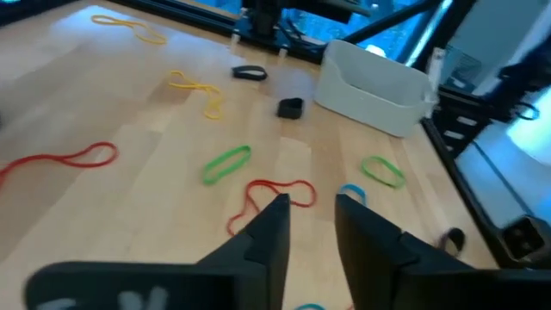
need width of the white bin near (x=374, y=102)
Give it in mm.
183
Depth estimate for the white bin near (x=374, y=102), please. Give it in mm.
452
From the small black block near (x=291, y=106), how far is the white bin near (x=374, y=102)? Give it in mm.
137
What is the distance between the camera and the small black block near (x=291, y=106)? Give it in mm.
432
